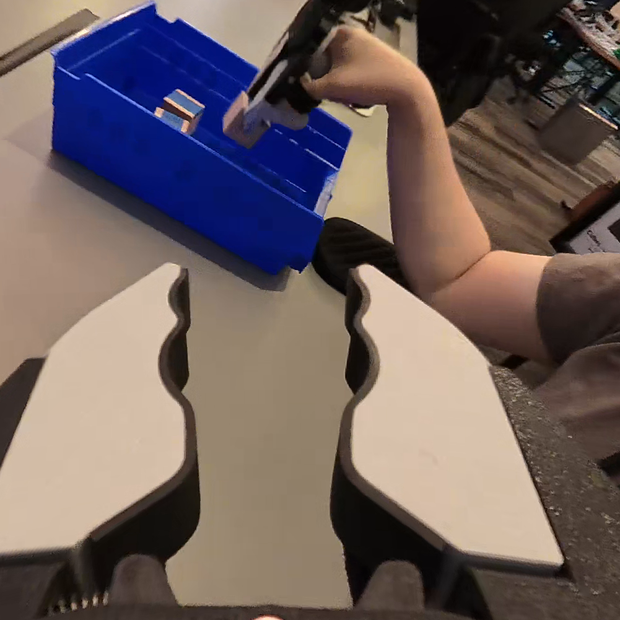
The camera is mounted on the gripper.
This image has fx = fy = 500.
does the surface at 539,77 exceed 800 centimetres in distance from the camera No
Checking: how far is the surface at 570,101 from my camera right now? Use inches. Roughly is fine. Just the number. 160
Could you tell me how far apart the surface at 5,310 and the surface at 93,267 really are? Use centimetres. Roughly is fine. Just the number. 8
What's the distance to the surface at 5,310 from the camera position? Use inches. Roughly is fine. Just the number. 14
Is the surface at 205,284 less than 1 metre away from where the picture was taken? Yes
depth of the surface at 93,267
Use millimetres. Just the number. 424
